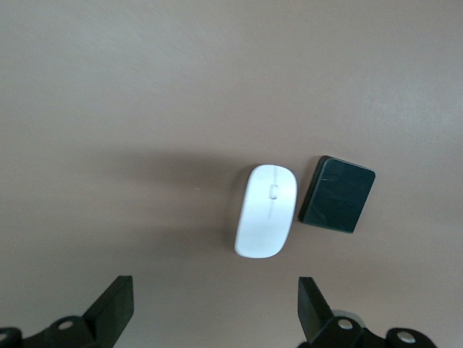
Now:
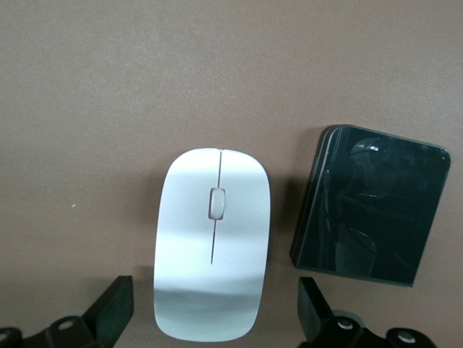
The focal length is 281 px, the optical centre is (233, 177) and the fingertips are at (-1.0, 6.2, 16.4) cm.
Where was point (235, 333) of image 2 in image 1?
[271, 252]
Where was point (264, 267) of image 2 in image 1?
[290, 222]
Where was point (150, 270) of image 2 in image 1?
[232, 220]
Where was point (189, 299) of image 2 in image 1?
[254, 234]
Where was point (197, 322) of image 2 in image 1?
[255, 247]
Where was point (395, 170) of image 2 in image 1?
[351, 179]
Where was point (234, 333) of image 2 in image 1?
[271, 252]
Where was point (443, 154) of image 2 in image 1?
[372, 173]
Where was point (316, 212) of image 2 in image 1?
[315, 197]
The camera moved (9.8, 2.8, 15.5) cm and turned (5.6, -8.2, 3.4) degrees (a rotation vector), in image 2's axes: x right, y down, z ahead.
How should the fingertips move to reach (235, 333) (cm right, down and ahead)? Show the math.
In image 1: (271, 252)
Lens distortion: small
Without the rotation = (271, 252) rotated by (-5.6, 8.2, -3.4) degrees = (321, 281)
Parallax in x = 321 - 235 = 86 px
Pixels from centre = 321 - 233 = 88 px
Depth = (focal length × move right - pixels from centre × move ahead) / parallax = (281 × 9.8 - 88 × 15.5) / 86 = (2753.8 - 1364) / 86 = 1389.8 / 86 = 16.2 cm
Right of the camera = (x - centre x) × depth / focal length = (235 - 233) × 16.2 / 281 = 0.1 cm
Down from the camera = (y - centre y) × depth / focal length = (333 - 177) × 16.2 / 281 = 9.0 cm
From the fingertips = (right, down, depth) - fingertips = (0.1, 9.0, 16.2) - (-1.0, 6.2, 16.4) = (1.1, 2.8, -0.2) cm
Between the fingers? no
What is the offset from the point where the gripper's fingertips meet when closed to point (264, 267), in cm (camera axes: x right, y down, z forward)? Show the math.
In image 1: (290, 222)
Lens distortion: small
Without the rotation = (290, 222) rotated by (-5.6, 8.2, -3.4) degrees = (339, 248)
Parallax in x = 339 - 264 = 75 px
Pixels from centre = 339 - 233 = 106 px
Depth = (focal length × move right - pixels from centre × move ahead) / parallax = (281 × 9.8 - 106 × 15.5) / 75 = (2753.8 - 1643) / 75 = 1110.8 / 75 = 14.8 cm
Right of the camera = (x - centre x) × depth / focal length = (264 - 233) × 14.8 / 281 = 1.6 cm
Down from the camera = (y - centre y) × depth / focal length = (267 - 177) × 14.8 / 281 = 4.7 cm
From the fingertips = (right, down, depth) - fingertips = (1.6, 4.7, 14.8) - (-1.0, 6.2, 16.4) = (2.6, -1.5, -1.6) cm
Between the fingers? maybe
